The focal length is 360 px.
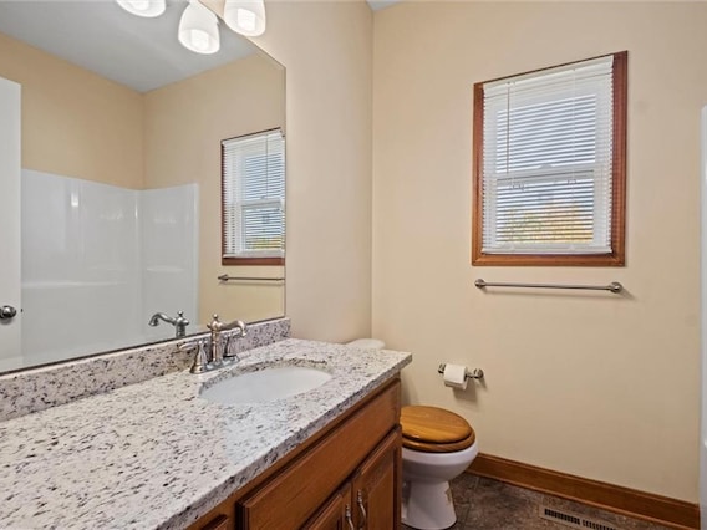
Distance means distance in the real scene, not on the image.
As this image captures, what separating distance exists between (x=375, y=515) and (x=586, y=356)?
127 cm

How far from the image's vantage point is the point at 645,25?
5.06 feet

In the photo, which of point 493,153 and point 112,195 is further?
point 493,153

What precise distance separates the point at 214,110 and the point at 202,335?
2.49ft

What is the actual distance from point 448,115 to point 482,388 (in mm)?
1514

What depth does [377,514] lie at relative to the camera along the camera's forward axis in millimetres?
1016

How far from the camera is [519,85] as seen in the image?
1.80m

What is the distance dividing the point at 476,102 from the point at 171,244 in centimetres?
166

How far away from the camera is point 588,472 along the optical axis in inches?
65.8

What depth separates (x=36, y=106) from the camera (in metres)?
0.81

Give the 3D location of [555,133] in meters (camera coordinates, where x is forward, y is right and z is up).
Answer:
(1.72, 1.00, 0.65)

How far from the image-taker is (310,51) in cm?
168

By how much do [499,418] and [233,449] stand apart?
1676mm

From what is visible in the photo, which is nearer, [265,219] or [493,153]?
[265,219]

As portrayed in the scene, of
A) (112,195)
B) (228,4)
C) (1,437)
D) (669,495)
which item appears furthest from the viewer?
(669,495)

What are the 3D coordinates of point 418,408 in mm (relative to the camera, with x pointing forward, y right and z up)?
(1741, 322, -703)

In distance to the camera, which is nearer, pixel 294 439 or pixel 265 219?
pixel 294 439

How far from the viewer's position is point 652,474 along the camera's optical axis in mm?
1549

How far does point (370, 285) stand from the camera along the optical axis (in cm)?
222

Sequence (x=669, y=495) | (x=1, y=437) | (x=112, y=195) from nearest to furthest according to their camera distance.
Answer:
(x=1, y=437)
(x=112, y=195)
(x=669, y=495)

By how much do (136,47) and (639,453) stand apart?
8.07ft

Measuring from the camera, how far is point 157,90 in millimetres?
1075

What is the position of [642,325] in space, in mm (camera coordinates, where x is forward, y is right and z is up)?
(1557, 1297, -270)
